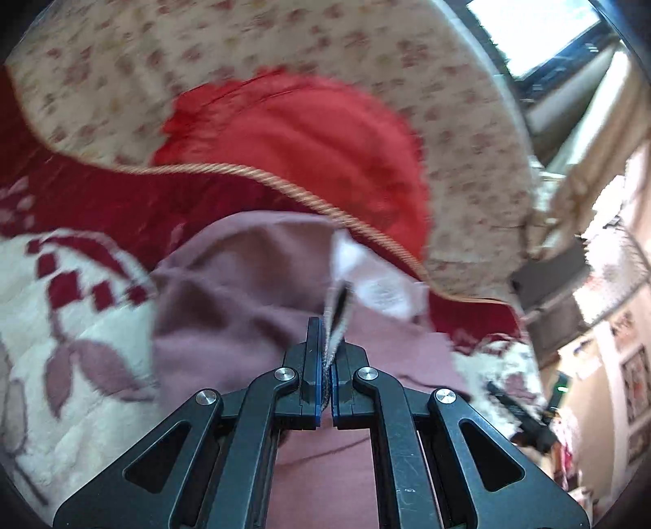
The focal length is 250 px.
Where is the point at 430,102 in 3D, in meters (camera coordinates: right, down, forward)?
(0.197, -0.299, 0.356)

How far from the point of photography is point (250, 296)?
175mm

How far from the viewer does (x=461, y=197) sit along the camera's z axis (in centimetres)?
52.6

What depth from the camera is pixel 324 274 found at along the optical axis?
0.222m

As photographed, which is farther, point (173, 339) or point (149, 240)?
point (149, 240)

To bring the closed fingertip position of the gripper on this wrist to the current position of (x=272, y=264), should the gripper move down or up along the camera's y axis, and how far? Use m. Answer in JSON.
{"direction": "up", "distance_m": 0.036}

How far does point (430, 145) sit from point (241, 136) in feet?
1.228

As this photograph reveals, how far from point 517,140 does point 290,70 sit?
0.583 metres

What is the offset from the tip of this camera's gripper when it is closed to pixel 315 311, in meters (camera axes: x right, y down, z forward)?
(-0.006, 0.005, 0.087)

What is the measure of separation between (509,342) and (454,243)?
322 millimetres

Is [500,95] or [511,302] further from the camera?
[511,302]

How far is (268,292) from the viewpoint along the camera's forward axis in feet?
0.616

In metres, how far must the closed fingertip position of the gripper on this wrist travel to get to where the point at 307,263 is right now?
0.088

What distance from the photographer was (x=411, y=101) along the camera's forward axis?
1.150ft

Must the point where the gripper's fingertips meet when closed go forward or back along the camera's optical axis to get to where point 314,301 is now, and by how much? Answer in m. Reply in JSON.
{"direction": "forward", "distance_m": 0.087}

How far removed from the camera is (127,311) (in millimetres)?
130

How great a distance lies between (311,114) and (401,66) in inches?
9.52

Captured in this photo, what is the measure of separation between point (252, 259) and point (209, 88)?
0.218 m

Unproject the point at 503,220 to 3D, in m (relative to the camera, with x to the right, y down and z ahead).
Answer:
(0.548, -0.140, 0.606)

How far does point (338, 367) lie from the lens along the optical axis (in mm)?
86

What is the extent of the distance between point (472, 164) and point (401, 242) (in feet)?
1.117

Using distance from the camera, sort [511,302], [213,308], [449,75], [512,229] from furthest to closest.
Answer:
[511,302] → [512,229] → [449,75] → [213,308]

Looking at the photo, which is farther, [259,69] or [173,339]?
[259,69]

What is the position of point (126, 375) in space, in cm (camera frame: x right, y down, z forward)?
(-12.0, 6.7, 10.8)

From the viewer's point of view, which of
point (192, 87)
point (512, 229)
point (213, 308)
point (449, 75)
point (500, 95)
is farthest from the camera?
point (512, 229)

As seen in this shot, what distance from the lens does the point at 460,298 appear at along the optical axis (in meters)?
0.533

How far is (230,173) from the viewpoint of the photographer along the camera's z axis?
0.195 metres
